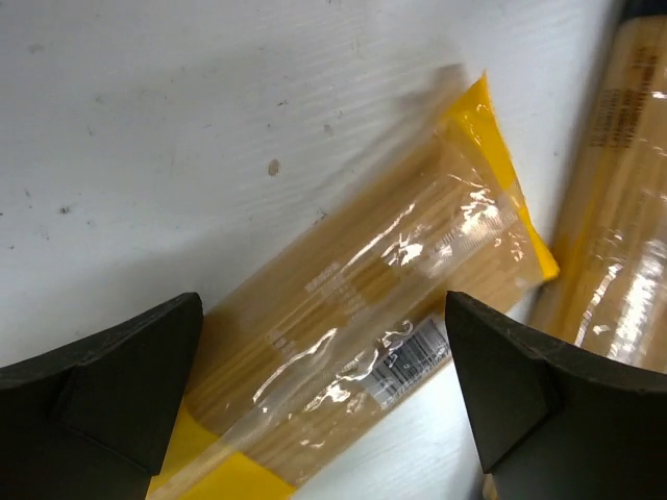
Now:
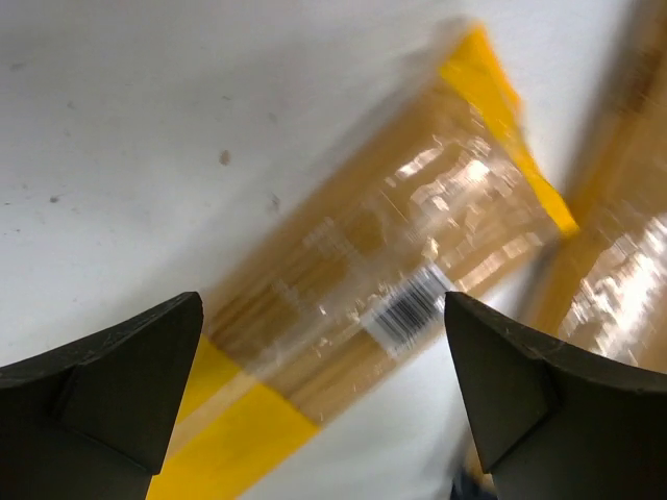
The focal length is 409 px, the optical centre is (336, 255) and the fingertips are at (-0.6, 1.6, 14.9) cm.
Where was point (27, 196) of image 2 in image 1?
[30, 205]
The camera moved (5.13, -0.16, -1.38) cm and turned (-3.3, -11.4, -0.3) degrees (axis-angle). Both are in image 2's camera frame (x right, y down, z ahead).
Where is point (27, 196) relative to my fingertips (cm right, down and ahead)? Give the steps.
Same point in image 1: (30, 205)
Lens distortion: small
With the camera's turn undone = (30, 205) rotated by (3.3, 11.4, 0.3) degrees = (140, 187)
Disparity in x = 140 - 27 = 113 px
Pixels from centre = 140 - 336 = -196 px
Depth = (focal length · move right - pixels from centre · move ahead) / disparity = (409 · 5.13 - (-196) · (-1.38)) / 113 = (2098.17 - 270.48) / 113 = 1827.69 / 113 = 16.2 cm
Right of the camera ≈ -12.4 cm
Down from the camera ≈ -2.4 cm
Offset = (right, down, depth) - fingertips = (-12.4, -2.4, 16.2) - (-0.6, 1.6, 14.9) = (-11.8, -4.0, 1.3) cm
Would the fingertips close on that exact spot? no
